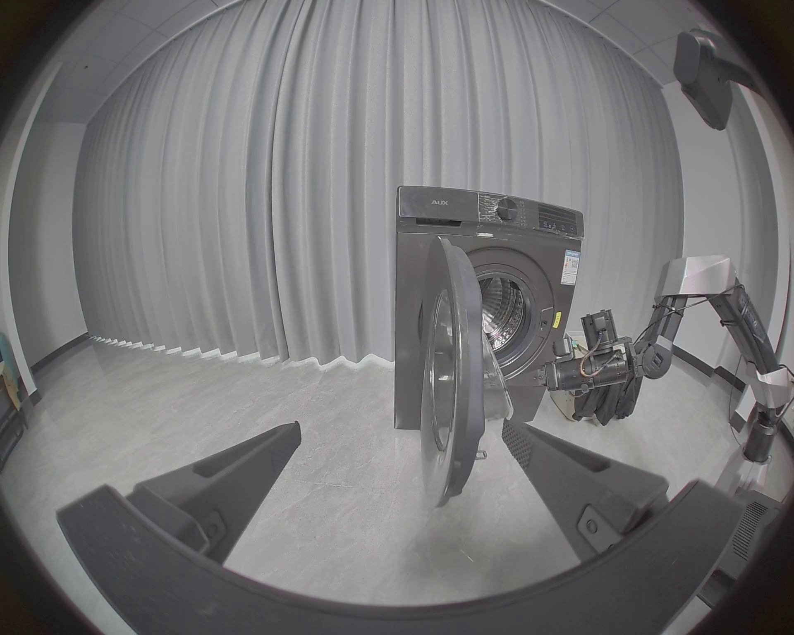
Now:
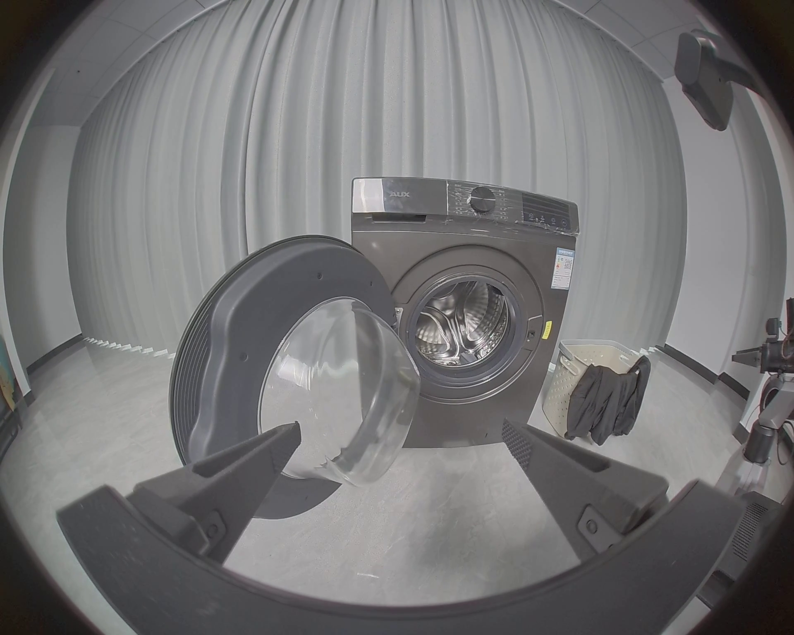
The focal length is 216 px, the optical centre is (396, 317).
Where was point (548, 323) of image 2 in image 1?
[558, 313]
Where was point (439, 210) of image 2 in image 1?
[472, 217]
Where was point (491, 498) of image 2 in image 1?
[512, 471]
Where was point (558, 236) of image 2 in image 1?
[566, 240]
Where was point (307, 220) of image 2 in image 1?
[332, 220]
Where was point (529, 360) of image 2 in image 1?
[542, 347]
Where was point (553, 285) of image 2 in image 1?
[563, 282]
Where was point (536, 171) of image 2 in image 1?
[543, 178]
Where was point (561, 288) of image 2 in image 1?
[569, 284]
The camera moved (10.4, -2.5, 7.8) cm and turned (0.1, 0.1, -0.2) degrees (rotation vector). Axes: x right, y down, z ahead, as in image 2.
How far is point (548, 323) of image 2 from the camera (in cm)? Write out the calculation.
Same point in image 1: (558, 313)
Lens distortion: too large to triangulate
Depth ≈ 53.2 cm
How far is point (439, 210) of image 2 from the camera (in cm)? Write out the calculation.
Same point in image 1: (472, 217)
Lens distortion: too large to triangulate
Depth ≈ 44.0 cm
